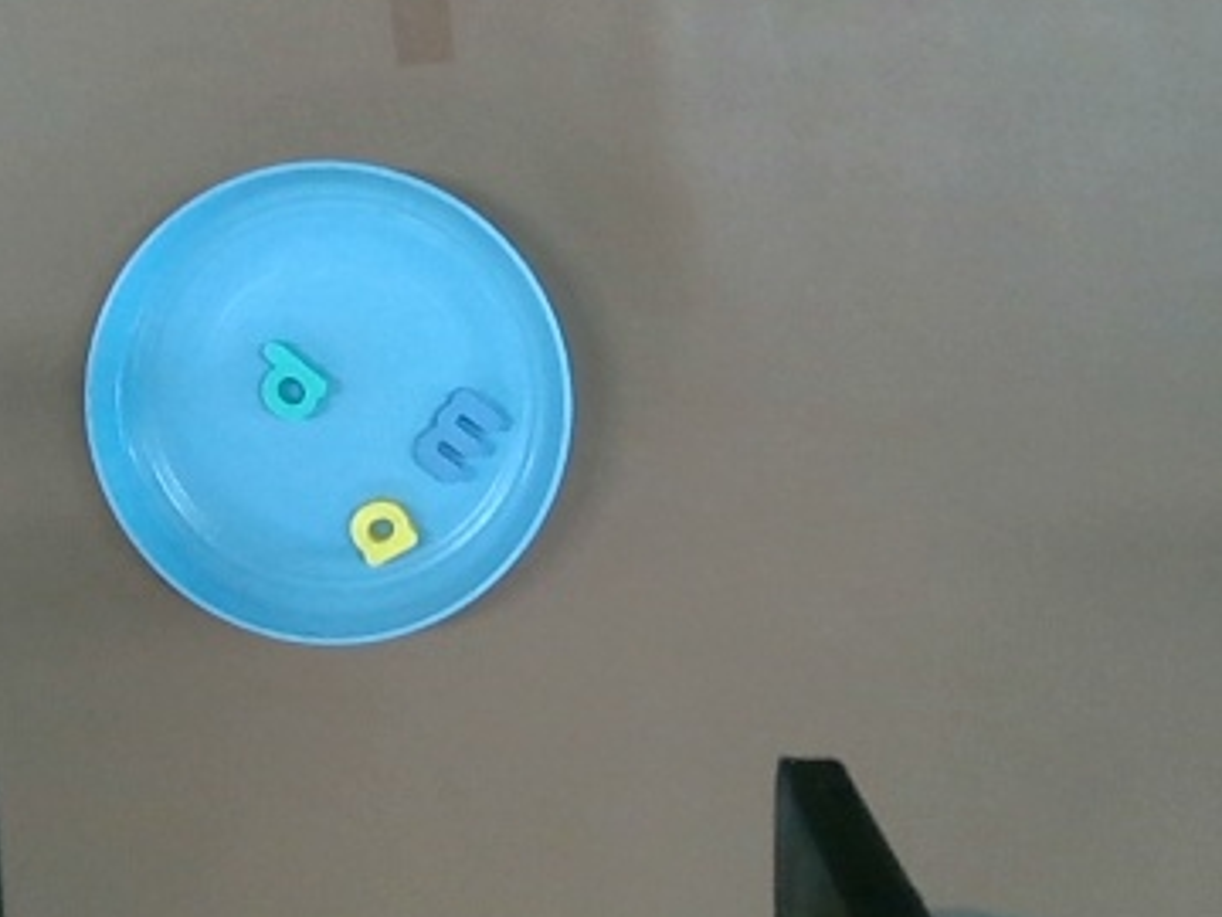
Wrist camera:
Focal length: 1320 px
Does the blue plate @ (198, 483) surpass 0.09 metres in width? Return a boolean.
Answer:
True
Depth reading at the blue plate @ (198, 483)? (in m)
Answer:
0.553
